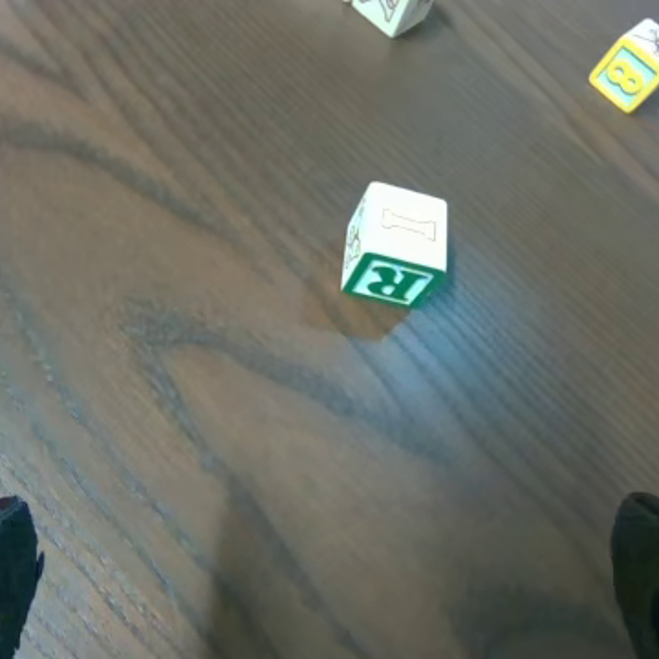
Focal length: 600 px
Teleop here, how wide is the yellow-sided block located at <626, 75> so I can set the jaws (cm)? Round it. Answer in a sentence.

The span of the yellow-sided block located at <626, 75> from edge to edge is 3 cm.

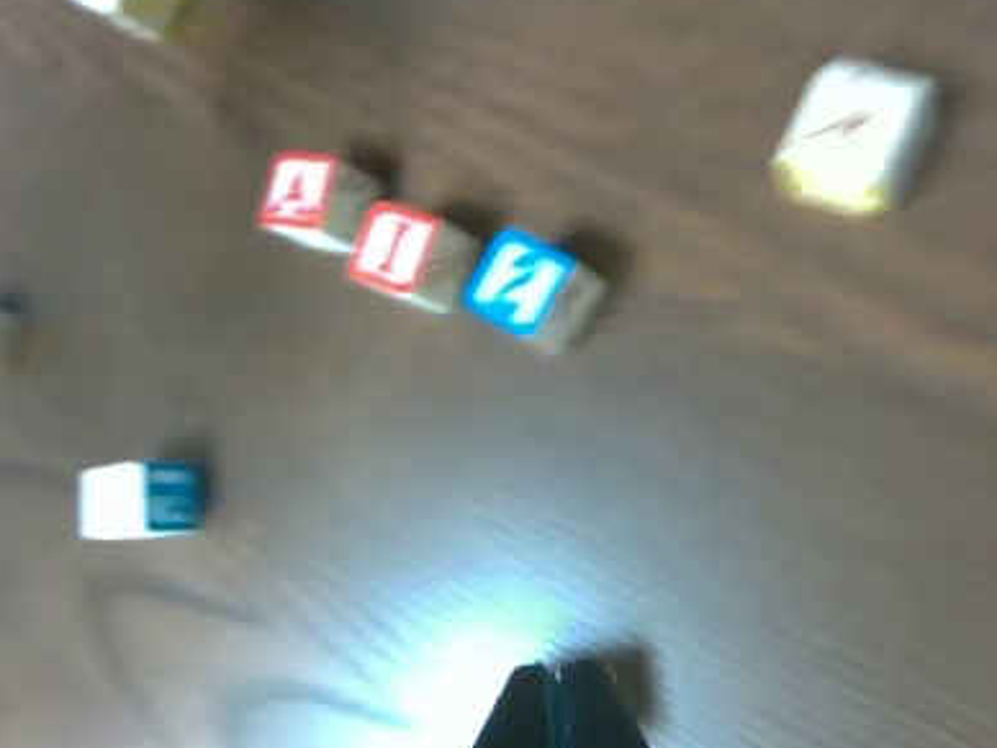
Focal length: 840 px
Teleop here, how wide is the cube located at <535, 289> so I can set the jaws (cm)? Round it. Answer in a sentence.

The span of the cube located at <535, 289> from edge to edge is 4 cm.

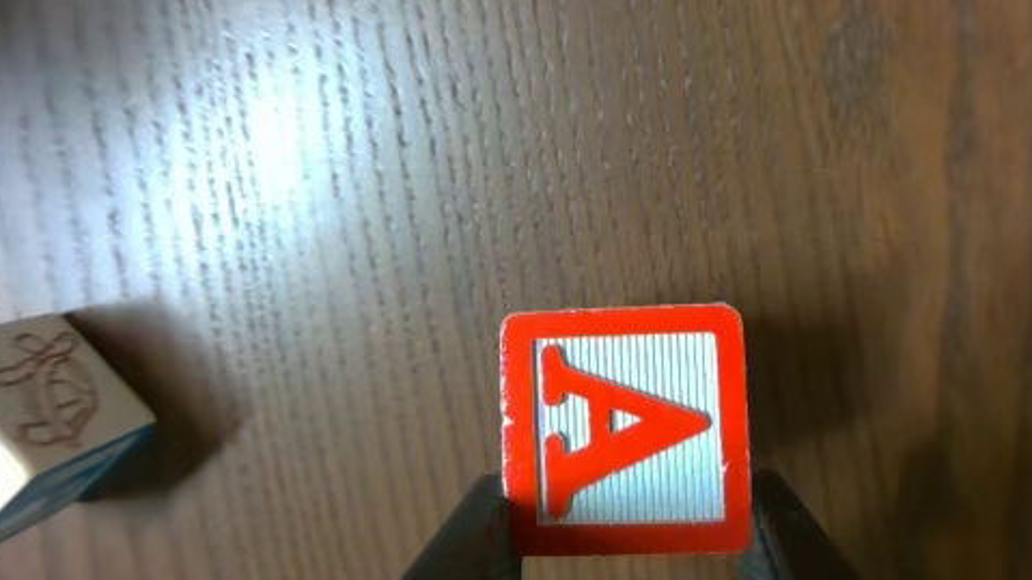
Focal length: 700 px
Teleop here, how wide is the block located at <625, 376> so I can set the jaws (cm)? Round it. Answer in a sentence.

The span of the block located at <625, 376> from edge to edge is 3 cm.

